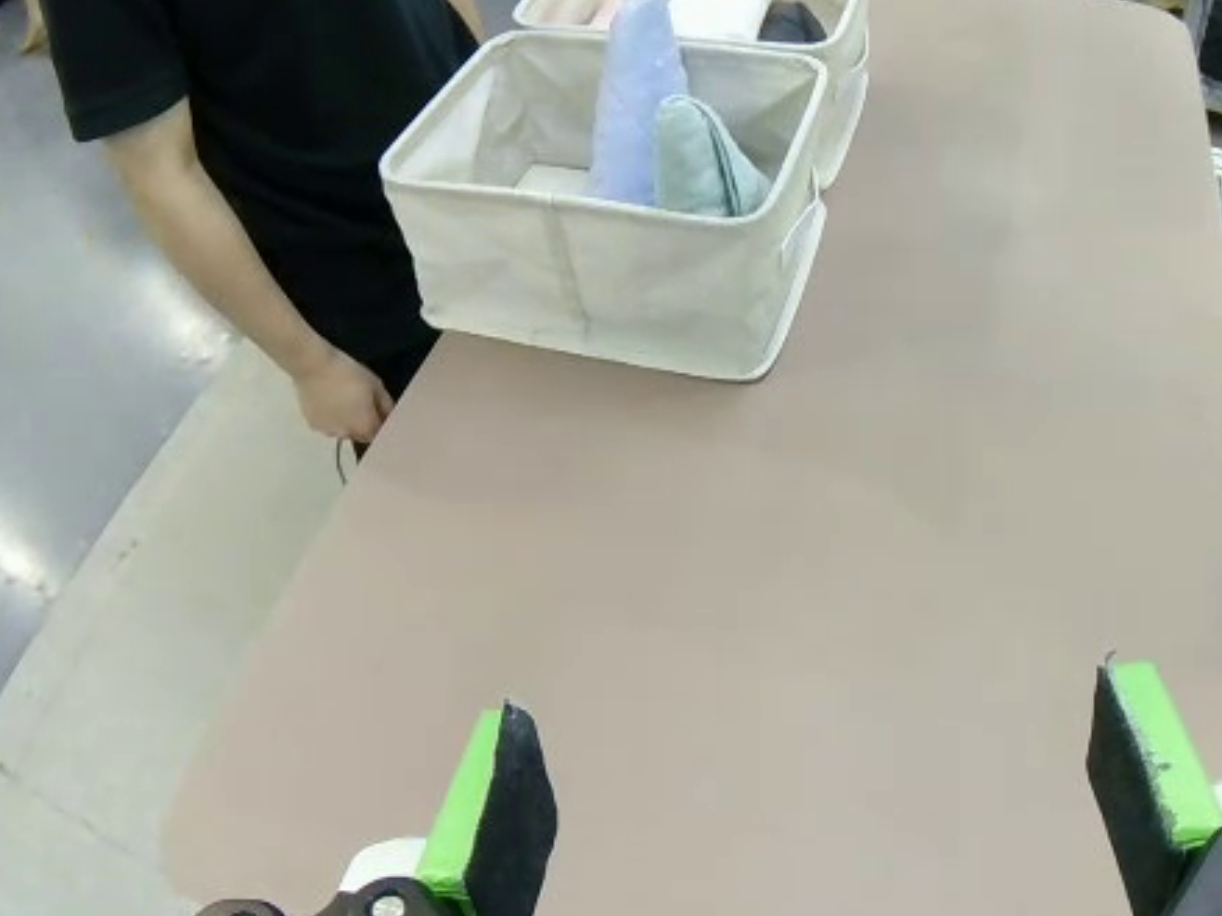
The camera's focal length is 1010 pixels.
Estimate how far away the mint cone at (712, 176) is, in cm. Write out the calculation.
Real size: about 6.7 cm
Edges: (712, 109), (712, 215)
Size in the image = 215 - 109 = 106 px
Distance from the camera = focal length * real size / size in the image = 1010 * 6.7 / 106 = 63.8 cm
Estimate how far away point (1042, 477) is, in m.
0.647
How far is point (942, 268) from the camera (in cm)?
77.8
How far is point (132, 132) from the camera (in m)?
0.688
